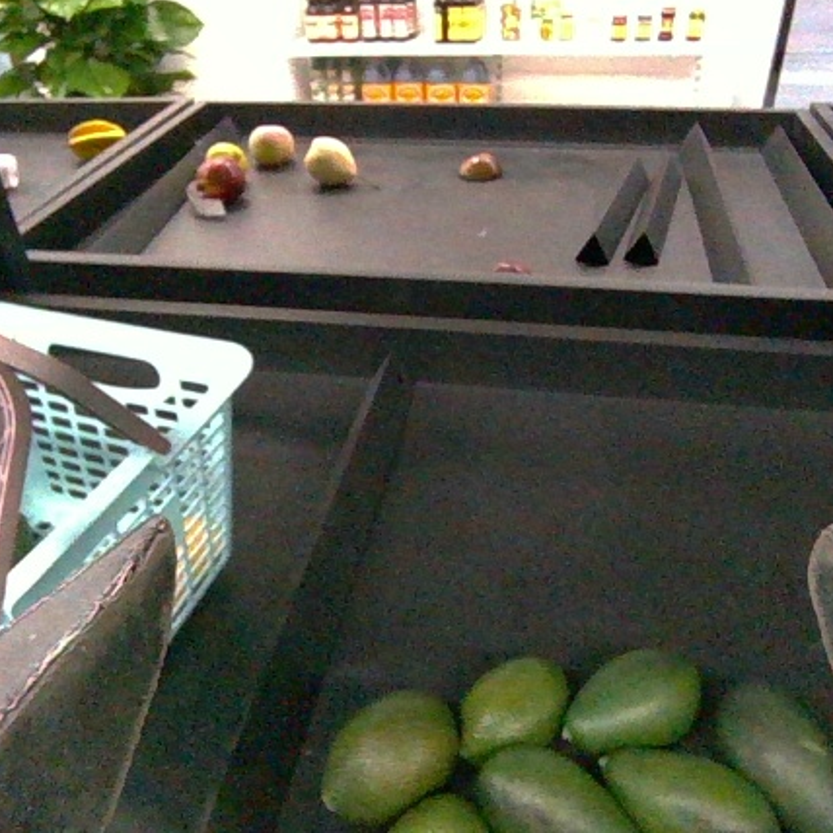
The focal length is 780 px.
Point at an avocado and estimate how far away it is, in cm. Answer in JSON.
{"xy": [676, 793], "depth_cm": 42.5}
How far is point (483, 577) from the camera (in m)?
0.616
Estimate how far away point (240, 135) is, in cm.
156.8
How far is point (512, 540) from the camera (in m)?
0.649
